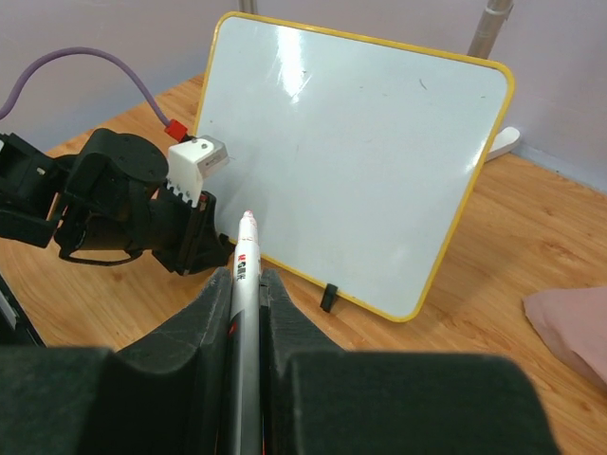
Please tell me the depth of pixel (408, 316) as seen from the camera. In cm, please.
45.6 cm
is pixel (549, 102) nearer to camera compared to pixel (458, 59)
nope
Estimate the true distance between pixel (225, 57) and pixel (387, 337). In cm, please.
38.9 cm
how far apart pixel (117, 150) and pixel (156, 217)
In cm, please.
8.8 cm
